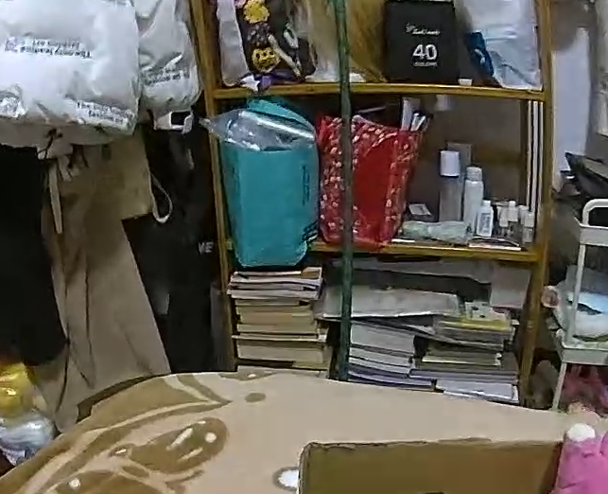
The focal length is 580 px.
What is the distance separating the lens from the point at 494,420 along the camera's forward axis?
0.593 meters

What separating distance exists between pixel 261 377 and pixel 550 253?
2.525 ft

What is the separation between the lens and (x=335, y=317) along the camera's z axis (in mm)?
1236

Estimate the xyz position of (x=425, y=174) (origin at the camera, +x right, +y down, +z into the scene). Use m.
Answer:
(0.271, -0.162, 1.264)

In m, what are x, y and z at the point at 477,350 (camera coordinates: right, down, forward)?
(0.395, 0.216, 1.255)

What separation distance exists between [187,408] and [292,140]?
2.106 ft

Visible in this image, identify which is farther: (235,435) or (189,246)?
(189,246)

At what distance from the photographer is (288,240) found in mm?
1184

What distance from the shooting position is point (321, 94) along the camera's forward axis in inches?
44.83

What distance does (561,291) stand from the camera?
3.563 feet

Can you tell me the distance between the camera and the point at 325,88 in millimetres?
1124

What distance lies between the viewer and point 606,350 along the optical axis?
39.34 inches

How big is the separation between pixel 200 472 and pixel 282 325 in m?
0.751

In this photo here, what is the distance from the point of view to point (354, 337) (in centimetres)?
126.6

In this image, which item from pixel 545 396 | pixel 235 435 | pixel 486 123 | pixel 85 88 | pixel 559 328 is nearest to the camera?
pixel 235 435

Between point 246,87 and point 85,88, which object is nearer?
point 85,88

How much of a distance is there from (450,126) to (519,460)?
3.648ft

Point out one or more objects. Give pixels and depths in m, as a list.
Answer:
- small white cart (603,307): 1.040 m
- wooden shelf (386,250): 1.188 m
- white jacket (74,23): 0.817 m
